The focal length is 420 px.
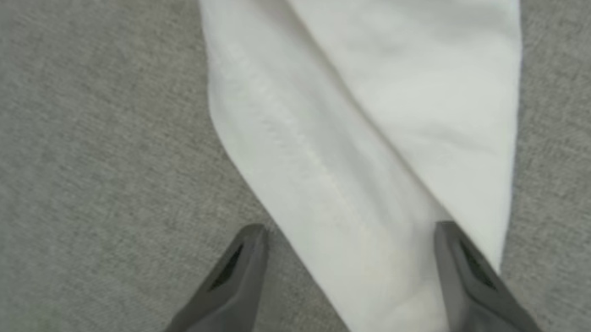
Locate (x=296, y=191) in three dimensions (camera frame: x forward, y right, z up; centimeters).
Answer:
(10.0, 0.0, -0.6)

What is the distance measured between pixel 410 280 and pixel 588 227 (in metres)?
0.043

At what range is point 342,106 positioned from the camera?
0.322 ft

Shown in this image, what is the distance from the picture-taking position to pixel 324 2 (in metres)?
0.093

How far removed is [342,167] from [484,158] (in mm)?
33

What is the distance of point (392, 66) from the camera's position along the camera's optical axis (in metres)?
0.094

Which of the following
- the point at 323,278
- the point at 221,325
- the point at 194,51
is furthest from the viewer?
the point at 194,51

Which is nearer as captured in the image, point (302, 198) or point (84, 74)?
point (302, 198)

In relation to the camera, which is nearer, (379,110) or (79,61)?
(379,110)

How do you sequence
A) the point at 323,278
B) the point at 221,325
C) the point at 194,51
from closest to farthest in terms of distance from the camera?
the point at 221,325, the point at 323,278, the point at 194,51

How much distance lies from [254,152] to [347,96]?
0.026 m

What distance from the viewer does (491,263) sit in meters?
0.091

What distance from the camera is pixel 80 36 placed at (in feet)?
0.423

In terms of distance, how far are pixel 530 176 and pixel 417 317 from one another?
0.043m

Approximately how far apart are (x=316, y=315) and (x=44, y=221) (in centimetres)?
8.2

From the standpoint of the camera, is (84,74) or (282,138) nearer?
(282,138)

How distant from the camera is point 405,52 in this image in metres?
0.094

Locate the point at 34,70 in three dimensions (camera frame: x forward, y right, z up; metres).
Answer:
(0.131, -0.076, 0.028)

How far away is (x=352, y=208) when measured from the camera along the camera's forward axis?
0.097m

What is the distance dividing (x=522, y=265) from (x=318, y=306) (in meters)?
0.050

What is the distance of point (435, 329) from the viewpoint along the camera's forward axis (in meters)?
0.093

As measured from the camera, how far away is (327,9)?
0.093m

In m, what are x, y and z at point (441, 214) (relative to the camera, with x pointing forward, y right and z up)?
(0.096, 0.035, -0.012)
